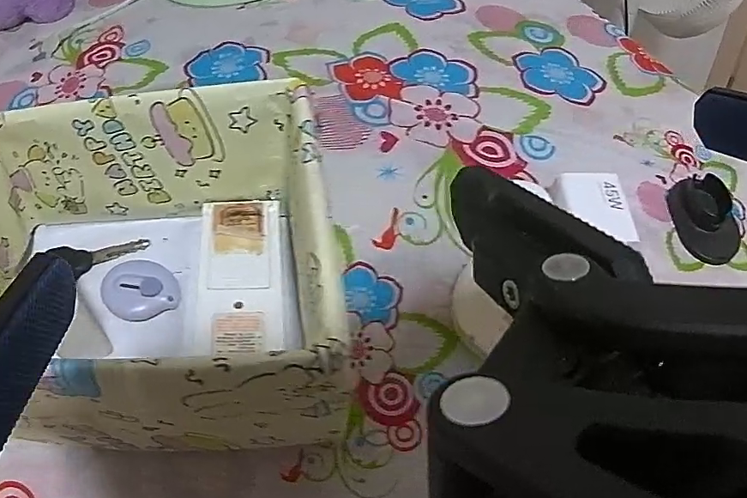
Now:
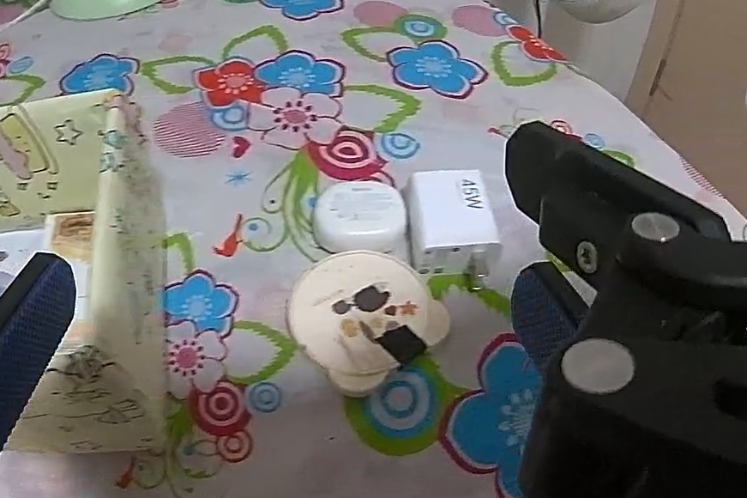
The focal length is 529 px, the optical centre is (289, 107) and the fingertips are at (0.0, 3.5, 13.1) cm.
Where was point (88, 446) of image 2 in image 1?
[268, 441]
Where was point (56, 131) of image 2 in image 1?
[229, 118]
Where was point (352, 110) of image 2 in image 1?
[489, 111]
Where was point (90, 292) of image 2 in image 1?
[317, 284]
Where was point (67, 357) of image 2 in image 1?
[309, 352]
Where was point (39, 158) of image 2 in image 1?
[206, 145]
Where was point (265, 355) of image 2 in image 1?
[431, 346]
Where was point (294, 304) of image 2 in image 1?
[457, 297]
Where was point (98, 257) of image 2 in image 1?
[324, 247]
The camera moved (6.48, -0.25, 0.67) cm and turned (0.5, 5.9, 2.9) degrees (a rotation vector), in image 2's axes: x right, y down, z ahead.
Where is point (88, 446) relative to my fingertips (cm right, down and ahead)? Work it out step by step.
Same point in image 1: (268, 441)
Lens distortion: too large to triangulate
Depth ≈ 18.2 cm
Right of the camera ≈ -8.6 cm
Down from the camera ≈ 14.6 cm
Offset = (right, down, depth) - fingertips = (-8.6, 14.6, 18.2) - (0.0, 3.5, 13.1) = (-8.6, 11.1, 5.1) cm
Between the fingers? no
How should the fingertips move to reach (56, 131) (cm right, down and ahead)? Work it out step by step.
Same point in image 1: (229, 118)
Lens distortion: too large to triangulate
Depth ≈ 26.0 cm
Right of the camera ≈ -12.3 cm
Down from the camera ≈ 1.3 cm
Offset = (right, down, depth) - fingertips = (-12.3, 1.3, 26.0) - (0.0, 3.5, 13.1) = (-12.3, -2.2, 12.9) cm
Between the fingers? no
